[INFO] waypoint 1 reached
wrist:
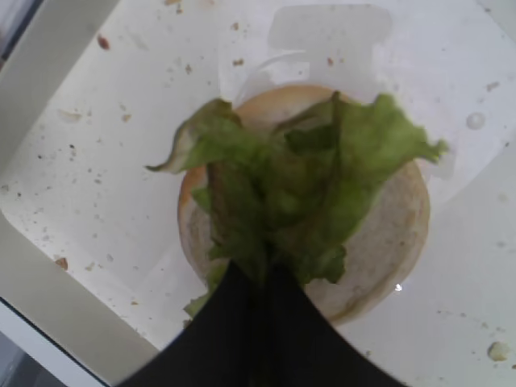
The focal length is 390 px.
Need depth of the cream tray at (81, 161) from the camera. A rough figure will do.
7 inches

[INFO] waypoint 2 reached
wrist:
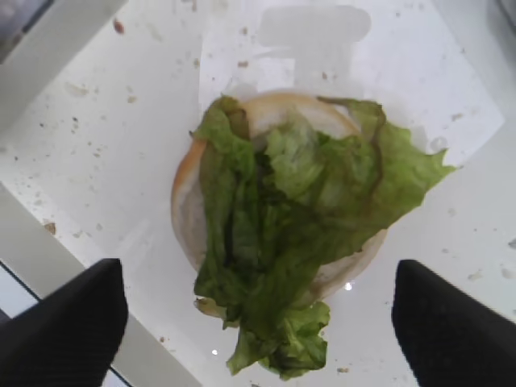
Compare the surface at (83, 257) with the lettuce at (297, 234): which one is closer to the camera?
The lettuce at (297, 234)

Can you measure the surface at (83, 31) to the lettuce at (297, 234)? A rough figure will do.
4 inches

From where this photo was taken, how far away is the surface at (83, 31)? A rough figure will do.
6 inches

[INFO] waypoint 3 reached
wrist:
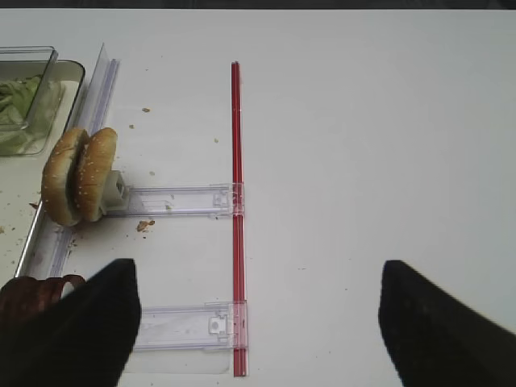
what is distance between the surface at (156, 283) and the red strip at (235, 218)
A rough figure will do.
4 inches

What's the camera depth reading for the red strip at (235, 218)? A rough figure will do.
16 inches

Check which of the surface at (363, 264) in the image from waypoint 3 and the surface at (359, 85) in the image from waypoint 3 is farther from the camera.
The surface at (359, 85) in the image from waypoint 3

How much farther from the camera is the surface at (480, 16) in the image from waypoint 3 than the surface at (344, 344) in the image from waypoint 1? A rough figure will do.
22 inches

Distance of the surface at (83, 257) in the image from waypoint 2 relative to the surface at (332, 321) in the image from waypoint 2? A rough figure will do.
5 inches

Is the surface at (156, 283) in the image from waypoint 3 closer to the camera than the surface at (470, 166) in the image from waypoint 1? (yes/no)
No

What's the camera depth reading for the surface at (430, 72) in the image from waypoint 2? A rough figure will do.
6 inches

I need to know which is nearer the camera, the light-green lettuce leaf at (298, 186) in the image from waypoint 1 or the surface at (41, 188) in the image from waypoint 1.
The light-green lettuce leaf at (298, 186) in the image from waypoint 1

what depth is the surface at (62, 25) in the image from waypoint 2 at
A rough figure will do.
6 inches

